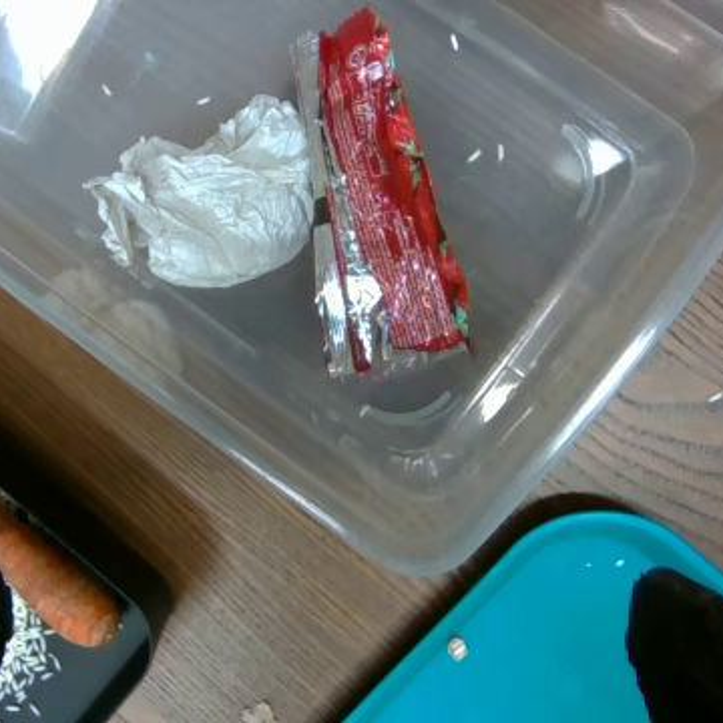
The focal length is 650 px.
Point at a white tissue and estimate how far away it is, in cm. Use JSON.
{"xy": [209, 203], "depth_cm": 24.9}
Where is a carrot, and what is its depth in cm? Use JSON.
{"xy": [63, 593], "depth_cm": 29.0}
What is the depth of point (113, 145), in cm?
30.4
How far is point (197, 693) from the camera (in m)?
0.314
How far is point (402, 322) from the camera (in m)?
0.244
